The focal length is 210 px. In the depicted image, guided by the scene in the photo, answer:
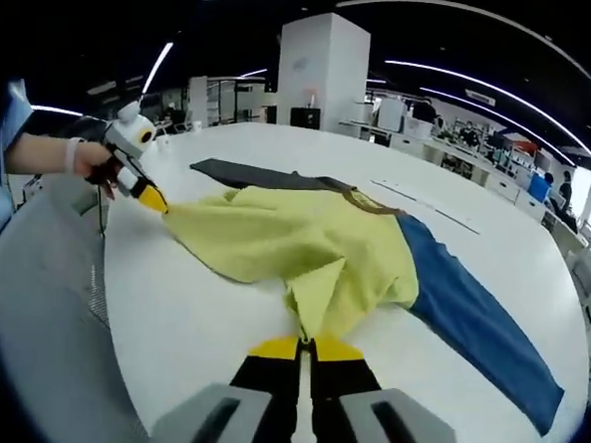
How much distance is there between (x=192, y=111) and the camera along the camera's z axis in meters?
4.775

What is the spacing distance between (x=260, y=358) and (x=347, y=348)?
4.2 centimetres

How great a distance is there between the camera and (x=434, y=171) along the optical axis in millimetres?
700

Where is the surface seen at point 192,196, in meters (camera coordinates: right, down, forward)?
(-0.200, -0.052, 0.376)

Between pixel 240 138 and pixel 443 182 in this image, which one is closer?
pixel 443 182

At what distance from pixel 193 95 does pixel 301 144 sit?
18.763 ft

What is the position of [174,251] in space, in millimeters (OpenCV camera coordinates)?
(-156, 36, 238)

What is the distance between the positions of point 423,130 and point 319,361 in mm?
2487

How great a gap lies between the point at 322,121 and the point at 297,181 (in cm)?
247.5

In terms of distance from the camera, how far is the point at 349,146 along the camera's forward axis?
0.858 metres

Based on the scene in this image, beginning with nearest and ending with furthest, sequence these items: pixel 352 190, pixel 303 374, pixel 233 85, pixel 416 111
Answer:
pixel 303 374
pixel 352 190
pixel 416 111
pixel 233 85

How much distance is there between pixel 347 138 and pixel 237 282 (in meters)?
1.048

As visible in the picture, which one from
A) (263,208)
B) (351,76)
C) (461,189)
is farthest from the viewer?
(351,76)

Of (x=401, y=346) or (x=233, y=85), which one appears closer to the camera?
(x=401, y=346)

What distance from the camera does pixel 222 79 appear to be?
4.787 m

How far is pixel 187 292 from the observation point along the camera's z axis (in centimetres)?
18.7

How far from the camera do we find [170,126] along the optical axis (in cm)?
413.2

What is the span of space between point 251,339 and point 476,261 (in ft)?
1.138

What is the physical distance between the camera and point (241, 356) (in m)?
0.136

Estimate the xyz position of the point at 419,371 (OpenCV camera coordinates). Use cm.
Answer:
(10.4, 12.4, 12.0)

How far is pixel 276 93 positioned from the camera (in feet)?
9.544

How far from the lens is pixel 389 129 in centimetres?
208.1
